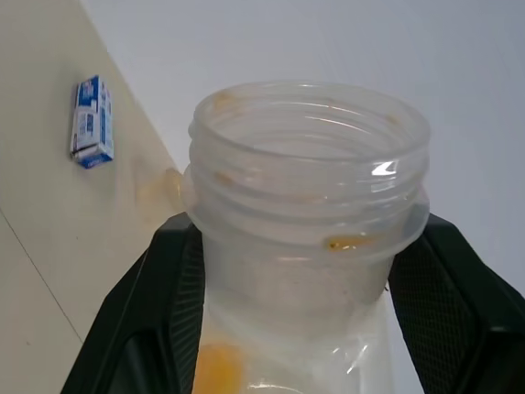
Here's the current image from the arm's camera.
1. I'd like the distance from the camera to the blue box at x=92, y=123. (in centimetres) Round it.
Roughly 44 centimetres from the viewpoint.
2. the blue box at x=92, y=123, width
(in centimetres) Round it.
Maybe 5 centimetres.
